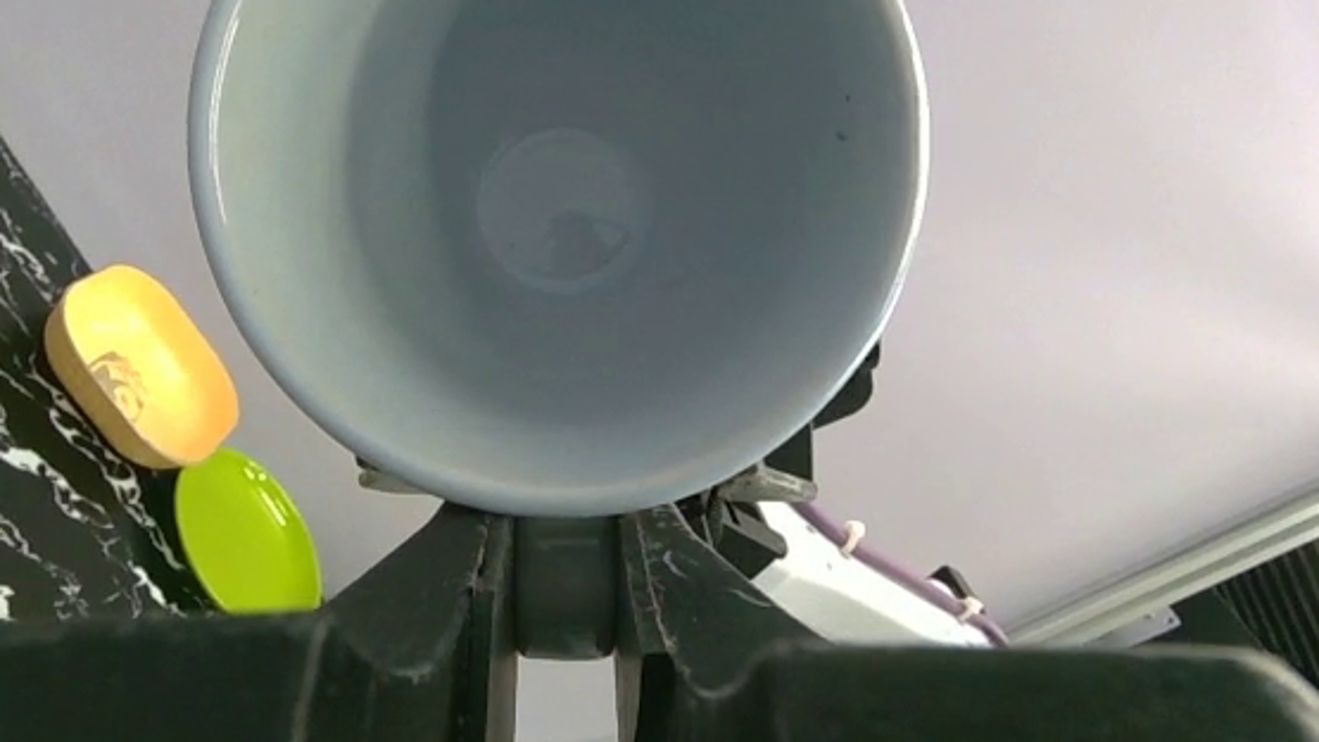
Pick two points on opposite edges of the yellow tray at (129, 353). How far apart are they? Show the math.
Actual size ≈ 14.3 cm
Opposite edges: (74, 283), (205, 455)
Size in the image = √((205 − 74)² + (455 − 283)²) = 216 px
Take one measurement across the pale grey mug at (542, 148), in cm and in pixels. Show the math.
Actual size ≈ 8.3 cm
Opposite edges: (191, 148), (925, 148)
Size in the image = 925 − 191 = 734 px
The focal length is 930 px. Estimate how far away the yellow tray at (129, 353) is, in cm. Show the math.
Depth = focal length × actual size / size in the image = 930 × 14.3 / 216 = 61.6 cm
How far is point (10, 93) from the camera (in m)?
0.703
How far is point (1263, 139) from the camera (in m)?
0.708
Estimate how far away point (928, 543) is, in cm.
80.2
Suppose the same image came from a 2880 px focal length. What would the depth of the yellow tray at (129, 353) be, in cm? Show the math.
Depth = focal length × actual size / size in the image = 2880 × 14.3 / 216 = 190.7 cm
